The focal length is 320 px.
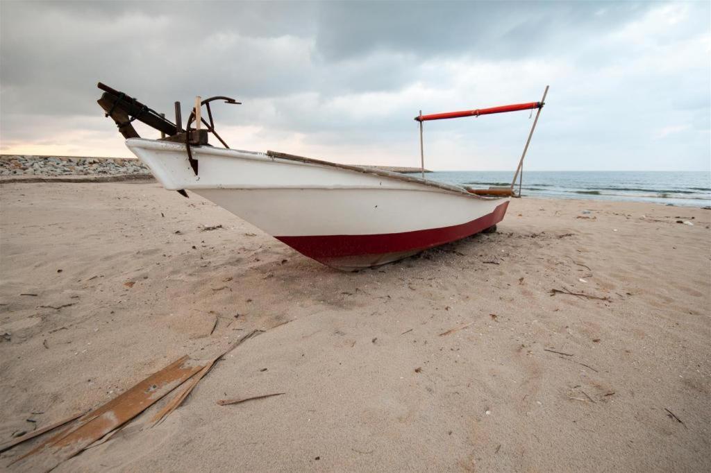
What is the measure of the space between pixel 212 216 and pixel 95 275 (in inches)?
160

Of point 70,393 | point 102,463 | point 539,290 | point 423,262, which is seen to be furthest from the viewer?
point 423,262

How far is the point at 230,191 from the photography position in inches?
96.2

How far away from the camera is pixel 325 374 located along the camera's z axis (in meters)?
1.95

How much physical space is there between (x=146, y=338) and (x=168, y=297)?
651 mm

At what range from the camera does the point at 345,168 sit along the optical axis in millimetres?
2660

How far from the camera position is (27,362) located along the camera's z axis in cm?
198

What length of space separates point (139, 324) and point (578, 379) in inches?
122

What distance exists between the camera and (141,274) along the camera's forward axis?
3336 millimetres

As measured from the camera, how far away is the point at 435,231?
3.89 metres

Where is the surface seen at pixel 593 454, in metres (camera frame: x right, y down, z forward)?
(1.10, 1.01, 1.48)

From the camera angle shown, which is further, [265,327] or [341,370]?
[265,327]

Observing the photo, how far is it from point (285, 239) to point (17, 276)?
2.69 m

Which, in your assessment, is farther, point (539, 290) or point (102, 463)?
point (539, 290)

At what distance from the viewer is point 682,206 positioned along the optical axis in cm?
1111

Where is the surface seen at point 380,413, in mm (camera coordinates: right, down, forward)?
(129, 926, 1667)

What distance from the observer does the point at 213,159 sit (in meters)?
2.30

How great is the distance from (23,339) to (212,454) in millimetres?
1862

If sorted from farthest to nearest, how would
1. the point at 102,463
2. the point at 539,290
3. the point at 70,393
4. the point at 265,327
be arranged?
the point at 539,290, the point at 265,327, the point at 70,393, the point at 102,463

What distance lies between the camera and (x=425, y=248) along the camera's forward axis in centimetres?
388

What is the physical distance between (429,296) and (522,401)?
136 centimetres

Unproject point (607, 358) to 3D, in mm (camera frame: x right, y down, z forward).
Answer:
(1716, 831, 2170)

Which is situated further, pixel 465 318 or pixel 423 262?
pixel 423 262
